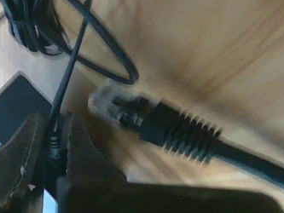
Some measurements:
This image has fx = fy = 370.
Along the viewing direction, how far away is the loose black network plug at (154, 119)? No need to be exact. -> 4 inches
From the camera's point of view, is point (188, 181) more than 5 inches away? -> Yes
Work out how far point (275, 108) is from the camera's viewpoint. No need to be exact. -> 4 inches
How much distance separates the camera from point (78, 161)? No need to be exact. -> 4 inches
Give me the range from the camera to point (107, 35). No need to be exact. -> 5 inches
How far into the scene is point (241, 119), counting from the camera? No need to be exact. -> 5 inches
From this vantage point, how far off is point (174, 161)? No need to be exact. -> 7 inches
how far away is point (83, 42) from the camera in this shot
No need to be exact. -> 6 inches
